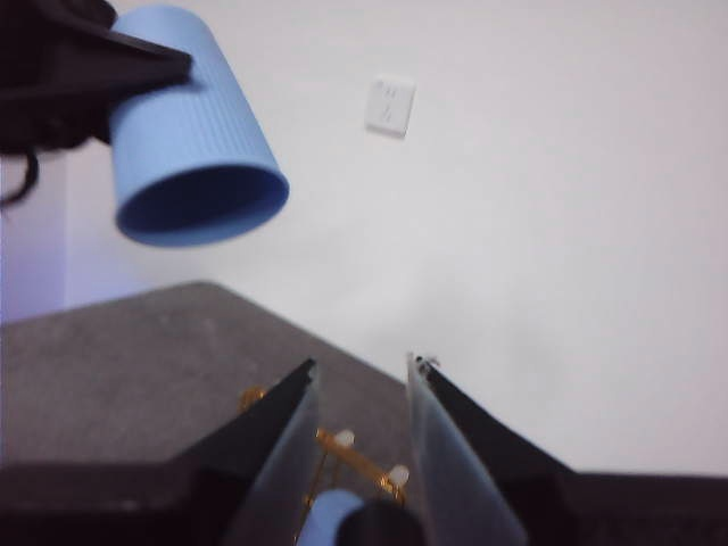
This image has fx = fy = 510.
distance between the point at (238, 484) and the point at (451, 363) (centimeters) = 91.1
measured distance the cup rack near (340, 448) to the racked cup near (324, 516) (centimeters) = 7.6
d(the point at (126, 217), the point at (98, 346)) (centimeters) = 78.2
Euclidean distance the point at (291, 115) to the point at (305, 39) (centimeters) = 14.0
